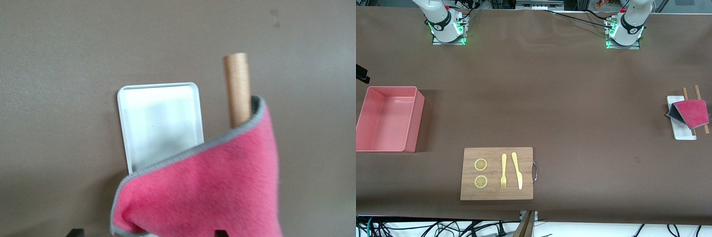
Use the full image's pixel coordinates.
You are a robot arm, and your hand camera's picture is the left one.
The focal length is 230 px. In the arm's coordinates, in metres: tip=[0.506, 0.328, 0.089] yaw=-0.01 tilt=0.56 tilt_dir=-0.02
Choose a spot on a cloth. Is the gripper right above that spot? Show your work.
Cloth: at (211, 193)
Where the gripper would land: (125, 216)
Offset right in the picture ≈ 0.041 m
Offset up in the picture ≈ 0.027 m
Picture right, in the arm's axes = (cos(yaw), sin(yaw)) = (cos(-0.01), sin(-0.01)) = (1.000, -0.010)
Picture up, in the arm's axes = (-sin(yaw), cos(yaw)) = (0.010, 1.000)
Move = offset right × picture right + offset up × picture up = 0.041 × (1.000, -0.010) + 0.027 × (0.010, 1.000) = (0.041, 0.027) m
Target = tip + move = (0.506, 0.328) + (0.041, 0.027) = (0.547, 0.355) m
Distance to move = √(0.041² + 0.027²) = 0.049 m
Lined up (within 0.02 m)? 0.049 ≥ 0.02, so no
